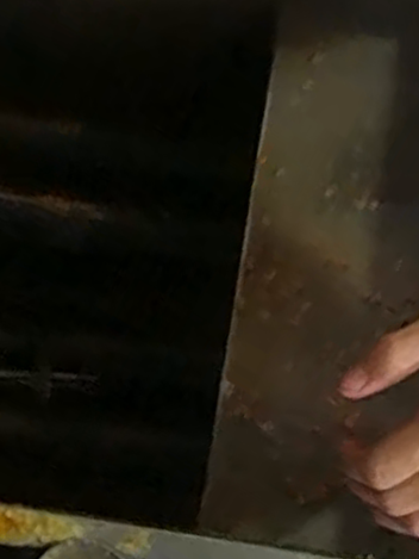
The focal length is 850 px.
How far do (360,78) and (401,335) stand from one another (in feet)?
0.787

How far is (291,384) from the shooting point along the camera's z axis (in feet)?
1.669

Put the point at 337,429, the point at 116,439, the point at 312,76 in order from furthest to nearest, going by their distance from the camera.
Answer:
the point at 116,439 → the point at 312,76 → the point at 337,429

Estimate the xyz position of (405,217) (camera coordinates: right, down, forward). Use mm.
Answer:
(124, -39, 534)

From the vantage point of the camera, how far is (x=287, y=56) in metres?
0.568

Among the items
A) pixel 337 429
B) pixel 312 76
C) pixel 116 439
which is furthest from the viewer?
pixel 116 439

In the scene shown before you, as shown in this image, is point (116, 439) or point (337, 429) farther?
point (116, 439)

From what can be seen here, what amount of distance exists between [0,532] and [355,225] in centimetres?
28.0

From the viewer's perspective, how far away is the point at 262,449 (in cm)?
49.8

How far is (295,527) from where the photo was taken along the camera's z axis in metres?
0.480

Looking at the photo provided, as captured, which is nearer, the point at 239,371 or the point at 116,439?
the point at 239,371

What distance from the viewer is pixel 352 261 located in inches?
20.77

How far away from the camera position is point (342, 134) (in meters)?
0.552

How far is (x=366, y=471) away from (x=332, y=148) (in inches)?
9.75

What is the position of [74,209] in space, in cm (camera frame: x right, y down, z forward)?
(-10.5, -5.4, 67.6)

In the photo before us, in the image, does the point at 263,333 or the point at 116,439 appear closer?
the point at 263,333

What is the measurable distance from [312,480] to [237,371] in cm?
8.1

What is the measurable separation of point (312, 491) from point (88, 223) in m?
0.298

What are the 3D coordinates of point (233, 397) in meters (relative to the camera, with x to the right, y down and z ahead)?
(0.015, 0.072, 0.512)

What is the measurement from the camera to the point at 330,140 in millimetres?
553

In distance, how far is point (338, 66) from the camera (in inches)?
22.02

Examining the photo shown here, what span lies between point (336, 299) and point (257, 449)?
0.344 feet

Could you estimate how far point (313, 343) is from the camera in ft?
1.692
